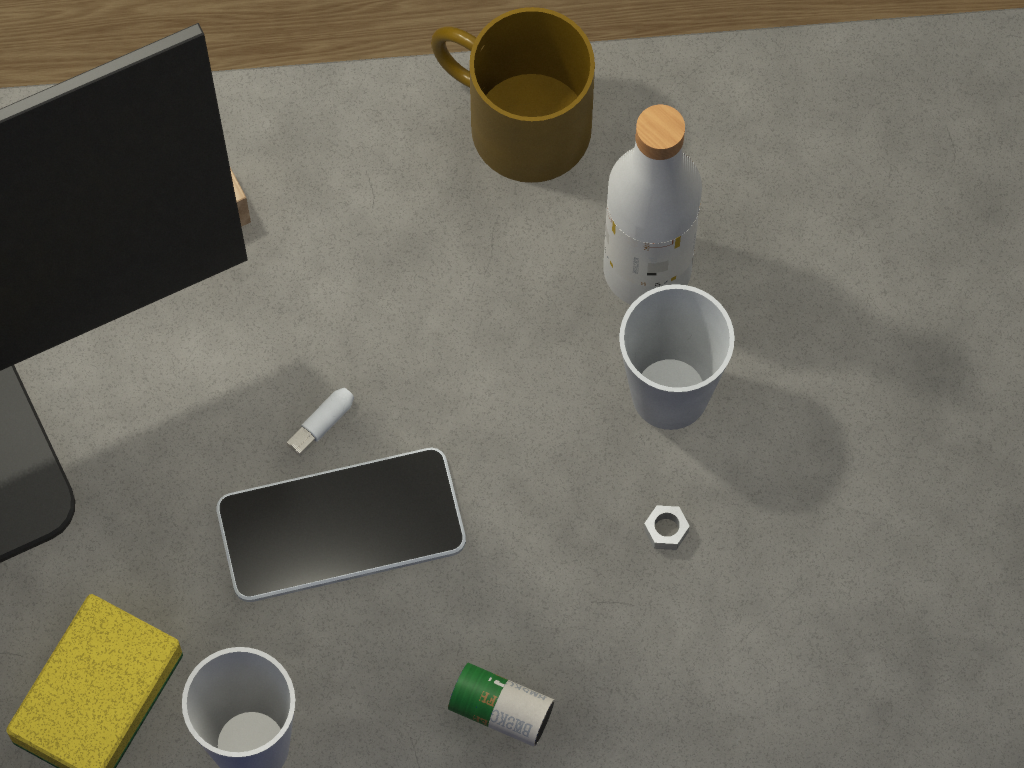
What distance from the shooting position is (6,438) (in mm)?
2319

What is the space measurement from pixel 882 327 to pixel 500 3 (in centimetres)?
119.7

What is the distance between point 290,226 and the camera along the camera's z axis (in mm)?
2381

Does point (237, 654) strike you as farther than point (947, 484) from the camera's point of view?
No

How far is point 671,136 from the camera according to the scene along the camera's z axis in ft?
7.058

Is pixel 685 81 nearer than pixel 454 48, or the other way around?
pixel 685 81

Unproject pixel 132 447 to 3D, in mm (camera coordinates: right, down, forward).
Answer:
(-252, 42, 2327)

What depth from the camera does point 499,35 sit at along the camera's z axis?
2.342 metres

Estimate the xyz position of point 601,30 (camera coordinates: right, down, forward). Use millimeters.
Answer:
(89, -350, 3463)

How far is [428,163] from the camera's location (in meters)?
2.397

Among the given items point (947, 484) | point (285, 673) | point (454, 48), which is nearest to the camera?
point (285, 673)

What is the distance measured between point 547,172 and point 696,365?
0.170 m

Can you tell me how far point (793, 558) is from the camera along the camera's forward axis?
230.0 centimetres

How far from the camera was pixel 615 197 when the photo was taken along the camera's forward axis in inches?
87.86

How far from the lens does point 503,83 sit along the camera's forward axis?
241.3cm

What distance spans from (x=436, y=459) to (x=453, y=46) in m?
1.205

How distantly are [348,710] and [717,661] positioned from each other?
0.793 feet
